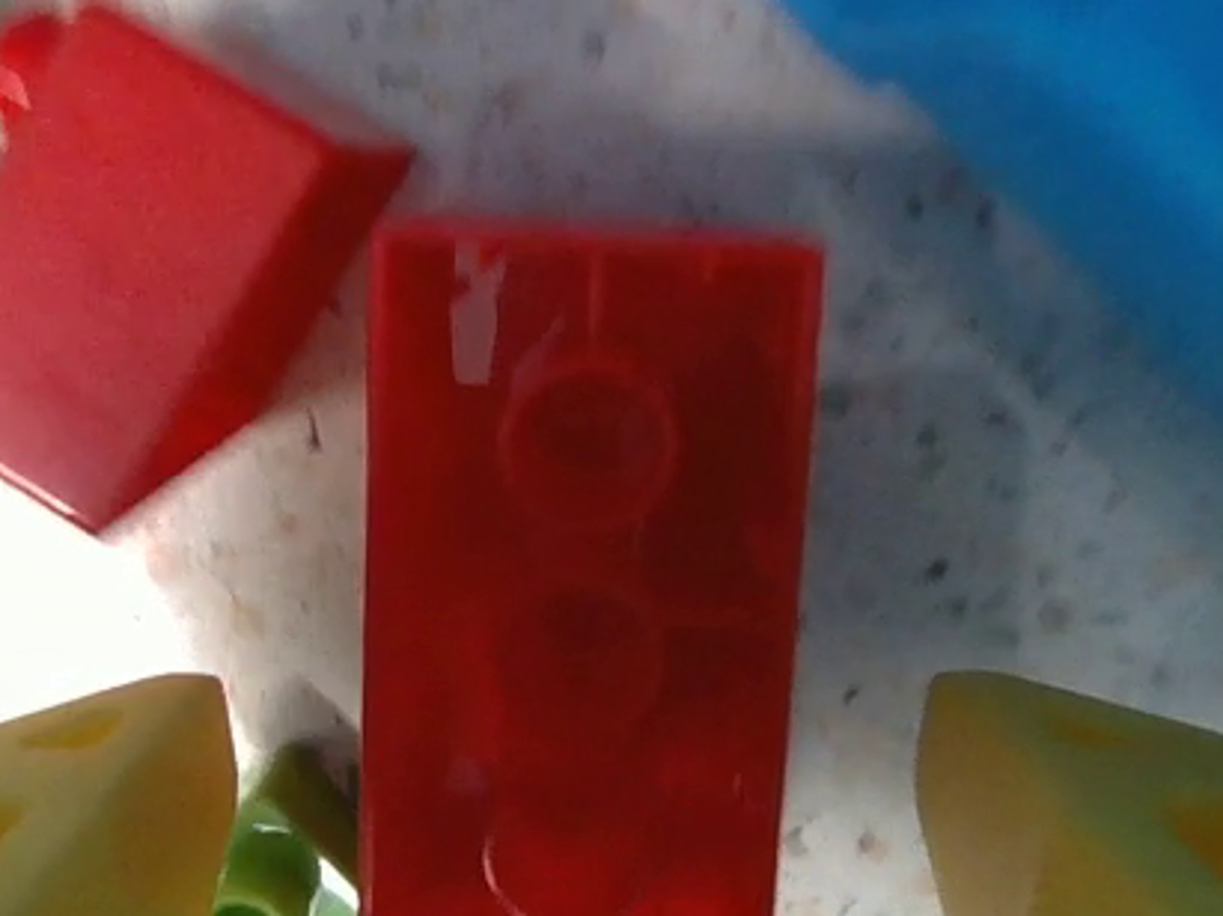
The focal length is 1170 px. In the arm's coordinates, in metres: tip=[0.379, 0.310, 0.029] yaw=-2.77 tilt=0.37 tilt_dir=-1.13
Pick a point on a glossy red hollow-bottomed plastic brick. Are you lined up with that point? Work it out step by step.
Glossy red hollow-bottomed plastic brick: at (593, 397)
Going straight down, the gripper lands at: (572, 729)
Offset right in the image ≈ 0.002 m
Offset up in the image ≈ 0.028 m
Image right, in the arm's axes = (cos(yaw), sin(yaw)) = (cos(-2.77), sin(-2.77)) = (-0.932, -0.363)
Image up, in the arm's axes = (-sin(yaw), cos(yaw)) = (0.363, -0.932)
Move = offset right × image right + offset up × image up = 0.002 × (-0.932, -0.363) + 0.028 × (0.363, -0.932) = (0.008, -0.027) m
Goal = tip + move = (0.379, 0.310) + (0.008, -0.027) = (0.387, 0.283) m
Length of the move = √(0.008² + (-0.027)²) = 0.028 m
Lined up (within 0.02 m)? 0.028 ≥ 0.02, so no
